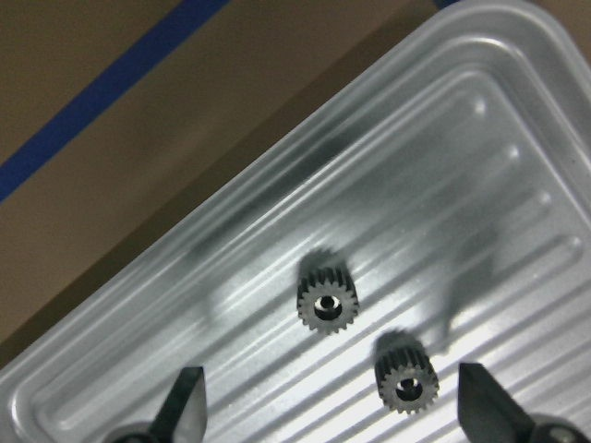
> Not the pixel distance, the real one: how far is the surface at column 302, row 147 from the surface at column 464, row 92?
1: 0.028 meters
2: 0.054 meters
2
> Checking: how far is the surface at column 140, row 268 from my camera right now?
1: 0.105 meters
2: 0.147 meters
2
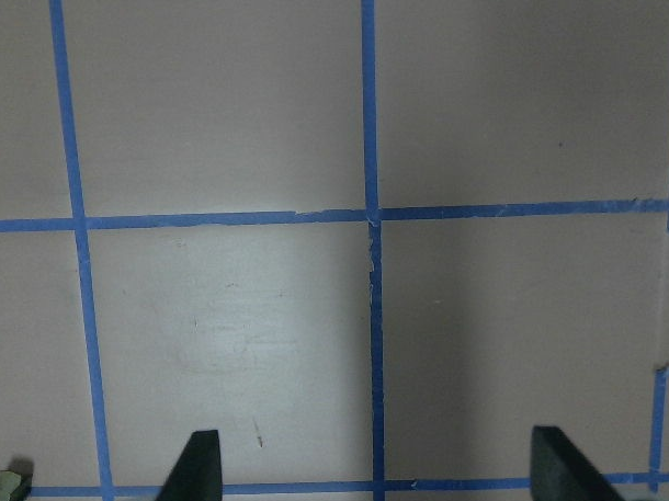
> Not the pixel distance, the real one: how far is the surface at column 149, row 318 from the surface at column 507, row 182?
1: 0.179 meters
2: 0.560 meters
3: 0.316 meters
3
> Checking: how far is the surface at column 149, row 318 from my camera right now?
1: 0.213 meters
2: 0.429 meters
2
